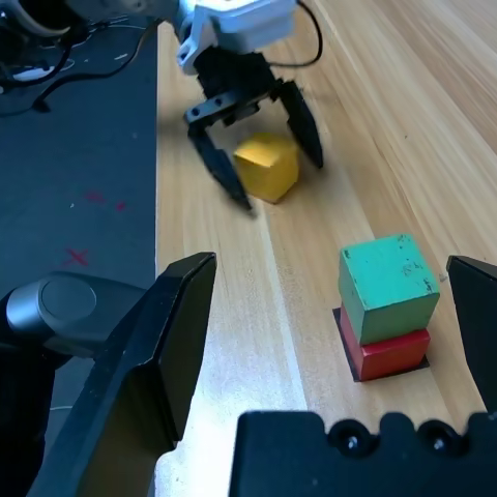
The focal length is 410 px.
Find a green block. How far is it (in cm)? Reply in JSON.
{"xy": [387, 284], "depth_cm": 19.9}
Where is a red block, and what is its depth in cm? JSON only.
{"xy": [399, 354], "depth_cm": 22.8}
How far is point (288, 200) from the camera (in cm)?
34.7
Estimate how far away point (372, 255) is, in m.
0.210
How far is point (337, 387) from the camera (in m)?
0.248
